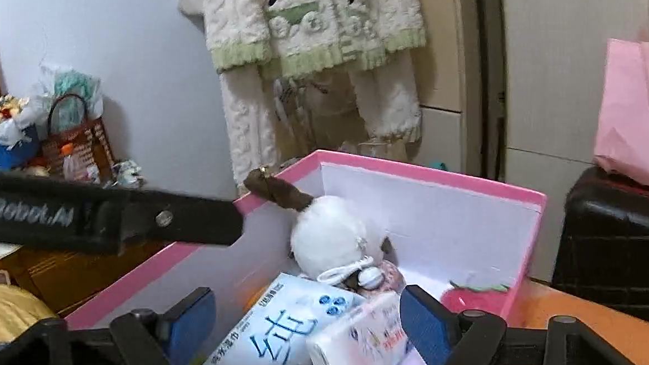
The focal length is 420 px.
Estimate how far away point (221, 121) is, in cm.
152.9
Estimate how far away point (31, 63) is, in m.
1.020
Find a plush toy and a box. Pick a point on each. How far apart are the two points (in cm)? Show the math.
Plush toy: pixel (333, 241), depth ≈ 32.0 cm
Box: pixel (463, 228), depth ≈ 30.5 cm
Difference in the image plane ≈ 10.1 cm
Depth difference = 32.0 - 30.5 = 1.5 cm
Distance = √(difference in the image plane² + depth difference²) = √(10.1² + 1.5²) = 10.2 cm
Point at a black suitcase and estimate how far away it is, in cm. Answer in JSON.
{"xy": [639, 248], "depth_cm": 58.7}
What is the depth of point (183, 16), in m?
1.302
